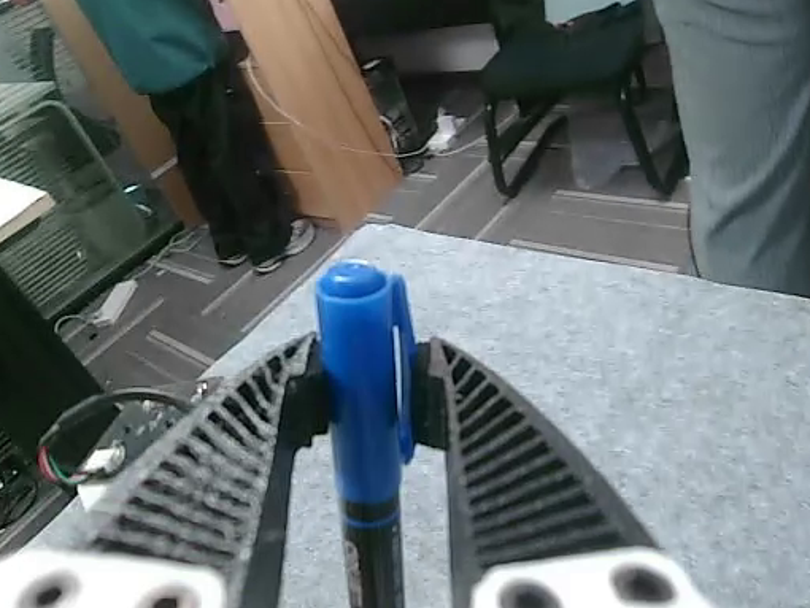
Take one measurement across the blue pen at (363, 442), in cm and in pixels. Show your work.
True size ≈ 1.5 cm
Endpoints: (334, 445), (411, 439)
Size in the image = √((411 - 334)² + (445 - 439)²) = 77 px
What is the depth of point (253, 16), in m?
1.772
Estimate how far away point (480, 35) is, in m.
2.214
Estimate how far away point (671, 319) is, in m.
0.519
